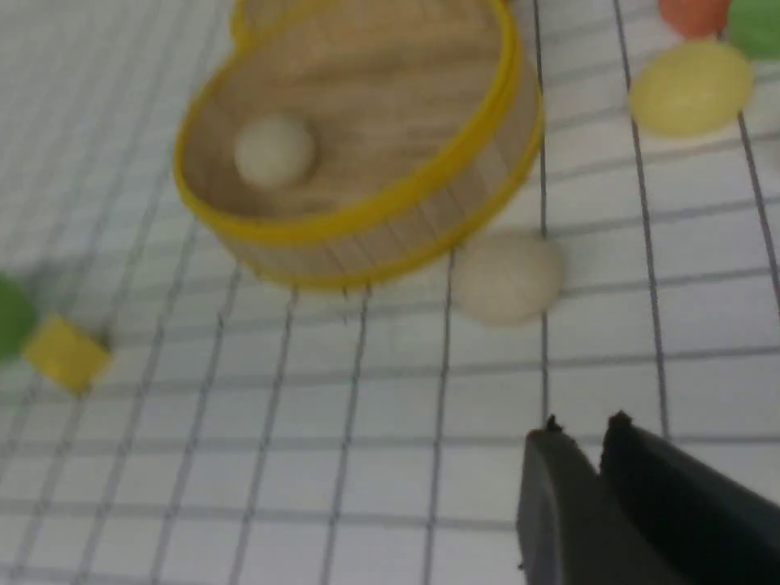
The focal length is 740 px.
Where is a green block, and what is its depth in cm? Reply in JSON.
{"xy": [766, 33], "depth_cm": 36.4}
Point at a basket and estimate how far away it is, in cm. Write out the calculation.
Pixel: (405, 75)
Opposite edges: (175, 144), (539, 144)
Apparent size = 539 - 175 = 364 px
Actual size: about 22.4 cm
Distance from the camera = focal length * actual size / apparent size = 740 * 22.4 / 364 = 45.5 cm
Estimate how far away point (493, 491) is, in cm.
33.1
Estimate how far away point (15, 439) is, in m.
0.51
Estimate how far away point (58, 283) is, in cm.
58.4
